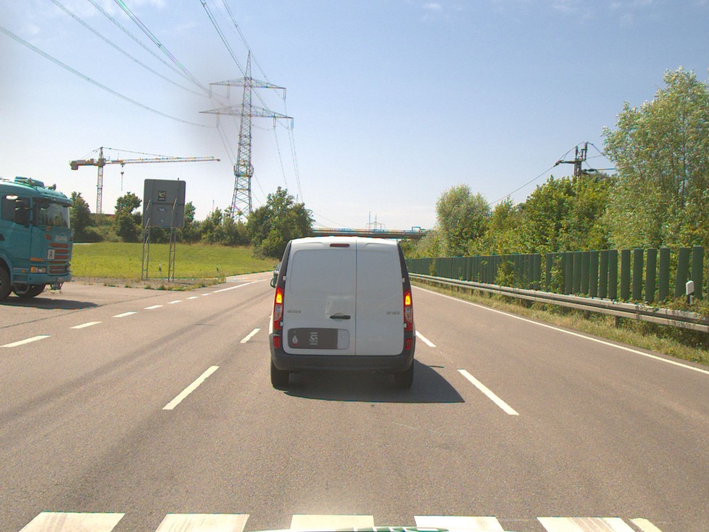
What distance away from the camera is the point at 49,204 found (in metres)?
21.0

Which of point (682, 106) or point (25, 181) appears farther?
point (25, 181)

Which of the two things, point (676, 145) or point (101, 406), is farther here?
point (676, 145)

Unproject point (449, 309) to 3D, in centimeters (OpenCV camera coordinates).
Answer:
(320, 140, 2421)

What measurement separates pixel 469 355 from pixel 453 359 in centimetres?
63

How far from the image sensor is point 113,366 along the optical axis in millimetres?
10201

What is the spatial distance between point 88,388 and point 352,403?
123 inches

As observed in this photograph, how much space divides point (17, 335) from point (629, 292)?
13.6 meters

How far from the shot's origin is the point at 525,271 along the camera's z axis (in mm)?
26028

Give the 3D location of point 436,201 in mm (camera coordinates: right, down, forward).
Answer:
(6543, -4885, 57046)

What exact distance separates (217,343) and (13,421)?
6.64m

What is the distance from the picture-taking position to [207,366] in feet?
33.5

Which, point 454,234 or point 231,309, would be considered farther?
point 454,234

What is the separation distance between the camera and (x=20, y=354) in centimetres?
1145

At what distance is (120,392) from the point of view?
809 centimetres

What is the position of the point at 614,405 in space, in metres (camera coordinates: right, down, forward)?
(2.83, 1.45, 7.80)

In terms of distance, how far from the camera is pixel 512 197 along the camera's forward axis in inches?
1830

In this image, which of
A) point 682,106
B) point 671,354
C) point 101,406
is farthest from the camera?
point 682,106

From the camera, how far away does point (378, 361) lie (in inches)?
322

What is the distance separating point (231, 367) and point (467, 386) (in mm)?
3464

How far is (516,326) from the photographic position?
1807cm

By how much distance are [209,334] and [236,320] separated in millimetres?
3590

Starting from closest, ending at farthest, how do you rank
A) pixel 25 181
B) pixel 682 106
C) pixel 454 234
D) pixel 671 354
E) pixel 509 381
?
pixel 509 381, pixel 671 354, pixel 682 106, pixel 25 181, pixel 454 234
